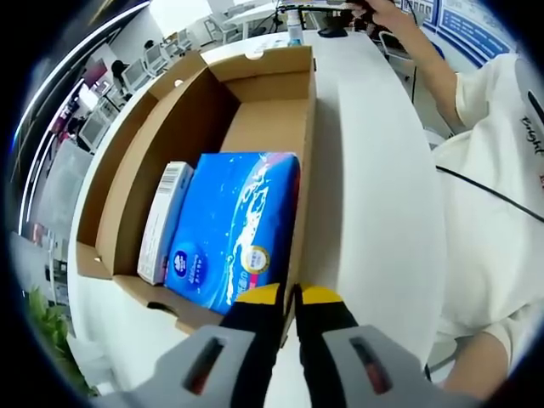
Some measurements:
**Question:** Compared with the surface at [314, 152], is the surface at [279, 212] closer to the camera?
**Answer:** Yes.

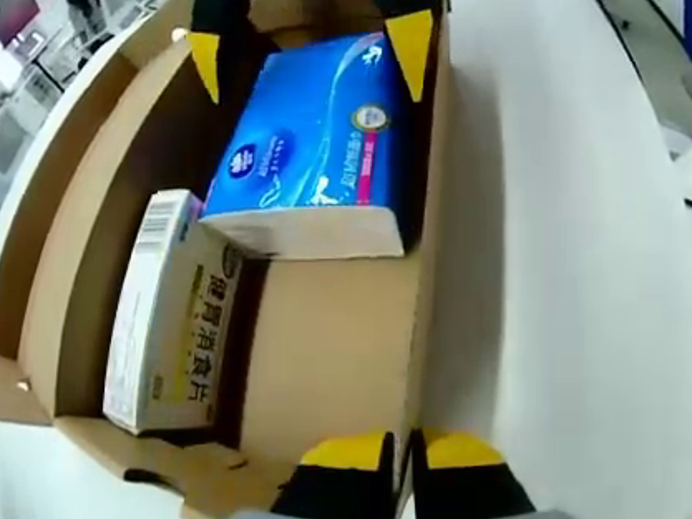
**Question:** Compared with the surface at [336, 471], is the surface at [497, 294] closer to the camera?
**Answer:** No.

